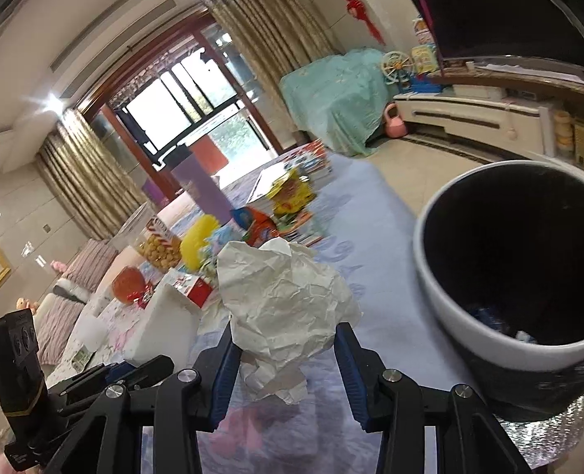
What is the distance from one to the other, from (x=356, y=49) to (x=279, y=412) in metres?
2.431

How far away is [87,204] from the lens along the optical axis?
186.9 cm

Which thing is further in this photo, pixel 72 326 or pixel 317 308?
pixel 72 326

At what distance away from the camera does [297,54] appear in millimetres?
1943

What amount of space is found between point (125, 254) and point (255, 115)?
1744mm

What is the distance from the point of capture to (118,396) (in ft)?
0.181

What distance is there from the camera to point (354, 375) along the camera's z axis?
0.078 meters

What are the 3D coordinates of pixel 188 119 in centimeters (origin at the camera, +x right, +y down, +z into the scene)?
(-135.3, -159.1, 293.0)

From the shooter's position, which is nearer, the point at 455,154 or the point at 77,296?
the point at 455,154

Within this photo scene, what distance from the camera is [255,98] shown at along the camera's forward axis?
88.01 inches

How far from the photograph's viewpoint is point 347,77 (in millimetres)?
1518

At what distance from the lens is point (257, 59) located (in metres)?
1.876

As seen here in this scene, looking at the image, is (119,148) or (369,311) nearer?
(369,311)

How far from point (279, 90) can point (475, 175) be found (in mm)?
2323

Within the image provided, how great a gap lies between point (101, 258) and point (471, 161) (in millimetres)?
2769

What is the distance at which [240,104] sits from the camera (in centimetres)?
299.9

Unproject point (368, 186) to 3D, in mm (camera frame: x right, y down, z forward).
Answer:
(95, -64, 304)
